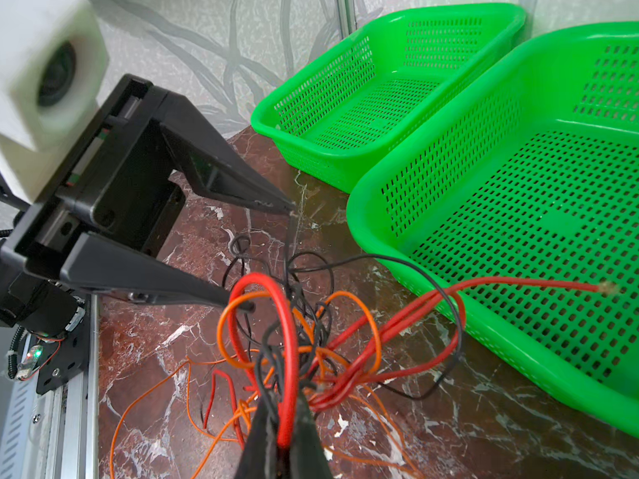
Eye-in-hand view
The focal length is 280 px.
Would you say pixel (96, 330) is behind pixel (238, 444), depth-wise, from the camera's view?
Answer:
Yes.
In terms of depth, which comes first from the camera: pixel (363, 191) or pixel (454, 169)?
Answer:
Pixel (363, 191).
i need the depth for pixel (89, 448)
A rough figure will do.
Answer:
280mm.
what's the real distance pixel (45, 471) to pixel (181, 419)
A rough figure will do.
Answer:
167mm.
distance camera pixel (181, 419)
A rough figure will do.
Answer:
282mm.
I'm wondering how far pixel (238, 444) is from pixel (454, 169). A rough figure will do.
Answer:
364mm.
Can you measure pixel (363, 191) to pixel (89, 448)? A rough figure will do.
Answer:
392mm.
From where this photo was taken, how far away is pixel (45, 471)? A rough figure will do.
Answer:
272mm.
